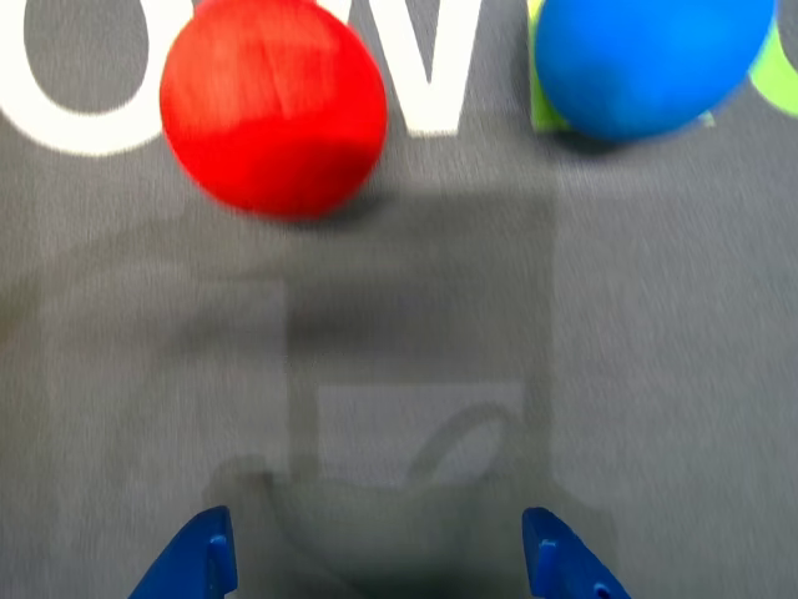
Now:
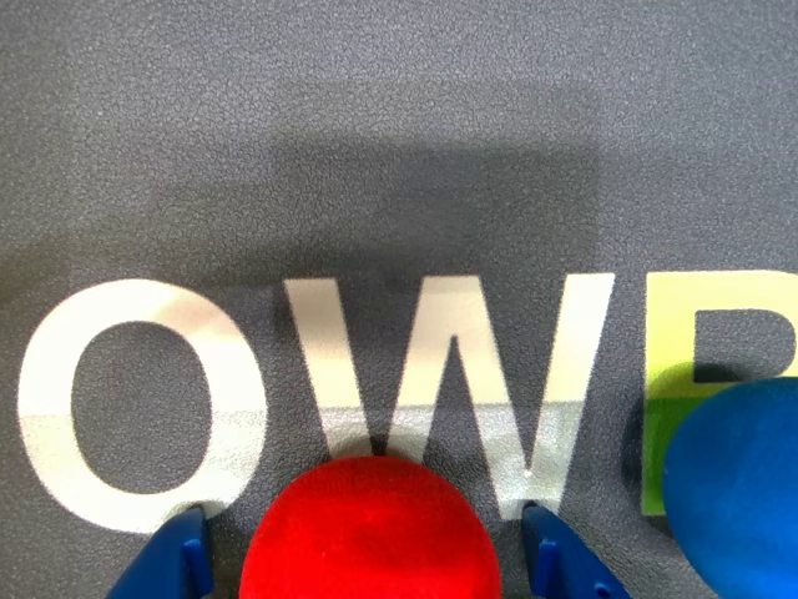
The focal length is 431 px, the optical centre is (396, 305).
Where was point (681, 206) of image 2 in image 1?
out of view
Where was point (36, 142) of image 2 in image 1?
out of view
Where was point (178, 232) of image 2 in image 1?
out of view
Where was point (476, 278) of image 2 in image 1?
out of view
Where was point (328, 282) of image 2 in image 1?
out of view
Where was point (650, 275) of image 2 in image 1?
out of view
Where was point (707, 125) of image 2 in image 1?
out of view
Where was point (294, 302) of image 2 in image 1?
out of view
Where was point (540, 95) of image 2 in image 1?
out of view
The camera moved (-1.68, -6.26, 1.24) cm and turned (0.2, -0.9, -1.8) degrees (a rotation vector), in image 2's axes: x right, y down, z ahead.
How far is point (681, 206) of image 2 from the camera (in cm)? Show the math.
Match in image 1: out of view, so can't triangulate
Depth by eye ≈ 6.6 cm
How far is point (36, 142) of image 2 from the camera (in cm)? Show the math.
Match in image 1: out of view, so can't triangulate
Depth by eye ≈ 6.4 cm
